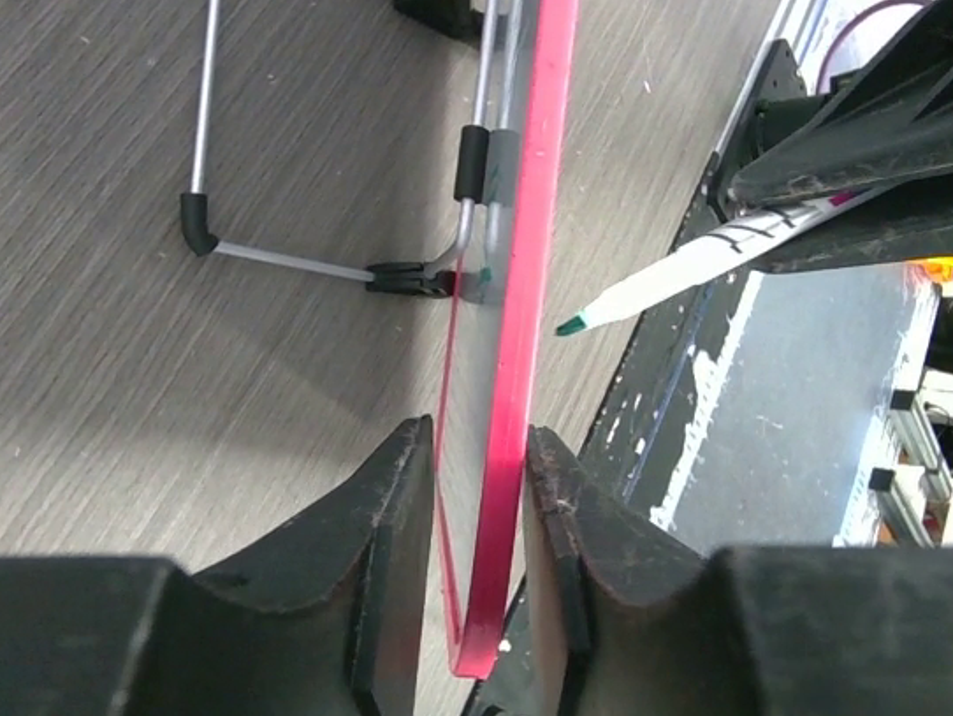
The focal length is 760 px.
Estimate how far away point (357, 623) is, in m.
0.077
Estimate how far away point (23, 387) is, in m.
0.280
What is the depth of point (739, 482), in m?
0.677
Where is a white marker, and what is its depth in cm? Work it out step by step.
Position in the image: (758, 231)
Opposite edges: (556, 333), (823, 199)
Size in the image = sqrt((823 - 556)^2 + (333 - 199)^2) = 299 px
Actual size: about 7.1 cm
Distance = focal length * actual size / size in the image = 760 * 7.1 / 299 = 18.0 cm
